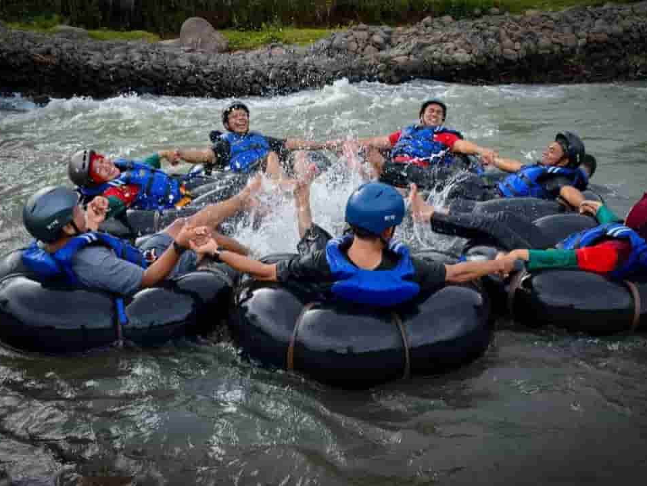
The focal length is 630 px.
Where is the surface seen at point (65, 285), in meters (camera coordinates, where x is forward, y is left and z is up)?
(5.23, 2.14, -0.36)

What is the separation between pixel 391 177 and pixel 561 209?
2311 mm

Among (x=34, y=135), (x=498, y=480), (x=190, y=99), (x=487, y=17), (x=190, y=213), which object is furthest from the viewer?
(x=487, y=17)

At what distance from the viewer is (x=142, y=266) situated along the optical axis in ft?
18.5

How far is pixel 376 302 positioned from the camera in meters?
4.79

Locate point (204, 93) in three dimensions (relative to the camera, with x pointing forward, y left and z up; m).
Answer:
(17.35, 3.29, 4.12)

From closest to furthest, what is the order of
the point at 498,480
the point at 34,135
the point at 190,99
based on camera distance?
the point at 498,480 < the point at 34,135 < the point at 190,99

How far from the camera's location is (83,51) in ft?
58.5

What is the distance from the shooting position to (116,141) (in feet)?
41.8

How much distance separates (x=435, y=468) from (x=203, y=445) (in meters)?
1.62

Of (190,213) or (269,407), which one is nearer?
(269,407)

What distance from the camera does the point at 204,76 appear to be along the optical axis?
17.3 meters

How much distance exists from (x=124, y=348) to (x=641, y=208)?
4.53m

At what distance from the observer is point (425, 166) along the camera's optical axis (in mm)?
8478

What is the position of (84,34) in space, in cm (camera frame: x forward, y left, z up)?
(2177, 827, 718)

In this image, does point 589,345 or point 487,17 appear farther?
point 487,17

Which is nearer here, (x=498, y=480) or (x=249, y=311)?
(x=498, y=480)

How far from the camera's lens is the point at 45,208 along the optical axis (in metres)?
4.94

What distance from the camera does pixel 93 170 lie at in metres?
6.67

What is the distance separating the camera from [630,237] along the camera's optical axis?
523 centimetres

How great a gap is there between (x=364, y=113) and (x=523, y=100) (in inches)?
172

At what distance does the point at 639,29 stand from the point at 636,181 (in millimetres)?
11765

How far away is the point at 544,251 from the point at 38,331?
13.9 ft
